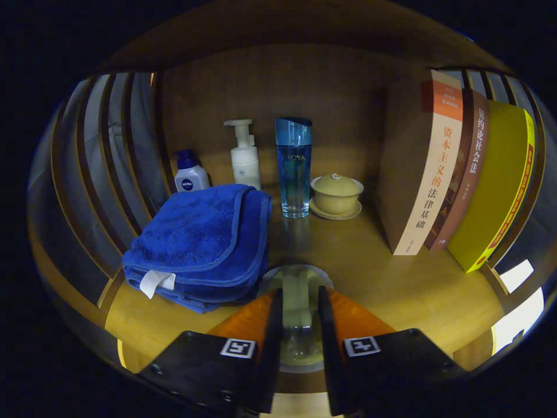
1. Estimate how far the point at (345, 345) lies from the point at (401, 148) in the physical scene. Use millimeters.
The distance is about 259mm.
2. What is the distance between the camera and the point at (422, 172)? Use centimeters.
Somewhere near 15.4cm.
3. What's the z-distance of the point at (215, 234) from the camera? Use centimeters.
About 18.9cm from the camera.
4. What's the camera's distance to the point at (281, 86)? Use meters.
About 0.259m from the camera.
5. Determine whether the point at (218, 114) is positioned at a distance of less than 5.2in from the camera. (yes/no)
No.
